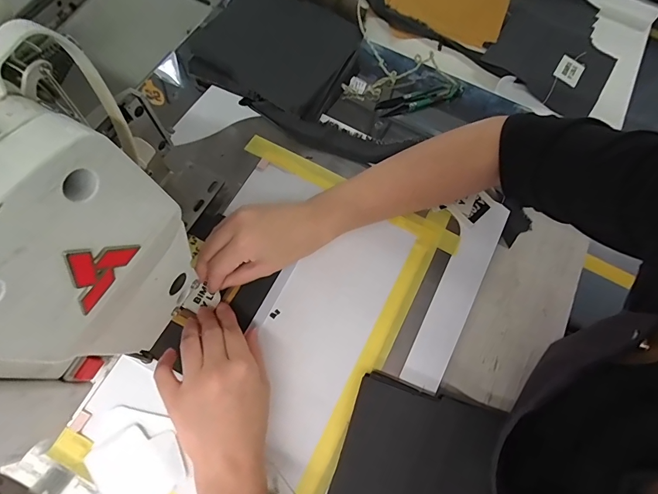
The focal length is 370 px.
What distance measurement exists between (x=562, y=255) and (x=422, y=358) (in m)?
0.213

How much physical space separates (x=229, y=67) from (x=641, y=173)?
419 millimetres

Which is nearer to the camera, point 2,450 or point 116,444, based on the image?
point 2,450

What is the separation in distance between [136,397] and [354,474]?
0.686 feet

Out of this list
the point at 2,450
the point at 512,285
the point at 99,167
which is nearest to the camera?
the point at 99,167

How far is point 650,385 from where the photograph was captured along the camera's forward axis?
221 mm

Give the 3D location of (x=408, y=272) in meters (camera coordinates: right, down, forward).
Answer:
(0.085, 0.027, 0.389)

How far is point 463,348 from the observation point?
15.13 inches

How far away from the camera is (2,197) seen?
127 millimetres

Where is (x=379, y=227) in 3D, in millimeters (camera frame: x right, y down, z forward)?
(56, -22, 409)

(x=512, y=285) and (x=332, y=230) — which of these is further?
(x=512, y=285)

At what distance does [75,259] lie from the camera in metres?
0.160

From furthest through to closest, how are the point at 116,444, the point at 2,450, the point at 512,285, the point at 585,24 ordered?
1. the point at 585,24
2. the point at 512,285
3. the point at 116,444
4. the point at 2,450

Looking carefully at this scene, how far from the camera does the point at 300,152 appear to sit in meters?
0.439

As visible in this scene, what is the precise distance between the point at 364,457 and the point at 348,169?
0.298 meters

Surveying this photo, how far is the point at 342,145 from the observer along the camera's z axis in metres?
0.442

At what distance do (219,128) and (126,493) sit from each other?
1.213 feet

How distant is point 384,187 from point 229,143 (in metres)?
0.202

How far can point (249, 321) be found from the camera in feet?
1.192

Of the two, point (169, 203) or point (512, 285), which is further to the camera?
point (512, 285)

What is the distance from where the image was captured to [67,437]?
0.328 meters

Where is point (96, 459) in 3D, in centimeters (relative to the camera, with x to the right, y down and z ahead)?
(-19.8, 18.1, 32.6)

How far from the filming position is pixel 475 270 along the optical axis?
40.1 centimetres
